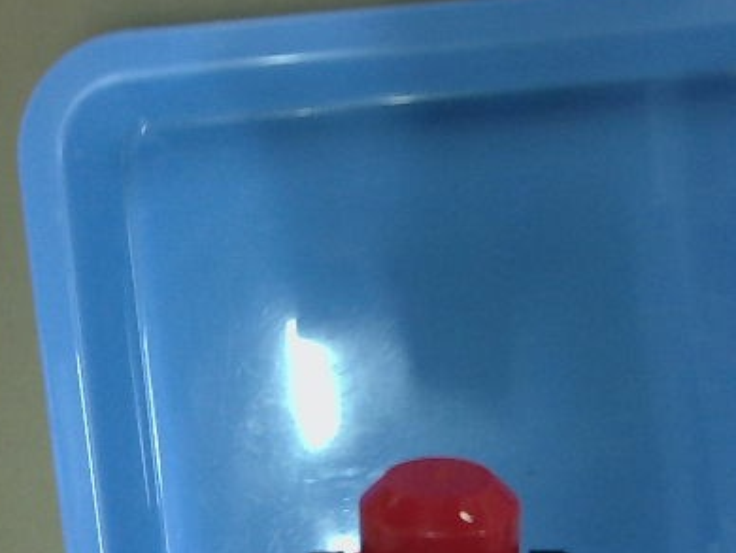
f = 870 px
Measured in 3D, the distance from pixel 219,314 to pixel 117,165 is 2.4 inches.
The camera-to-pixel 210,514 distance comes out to 12.2 inches.
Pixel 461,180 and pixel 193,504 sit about 5.8 inches from each other.
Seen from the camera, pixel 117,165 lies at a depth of 11.5 inches.
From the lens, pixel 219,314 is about 11.9 inches away.
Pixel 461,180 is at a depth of 11.6 inches.
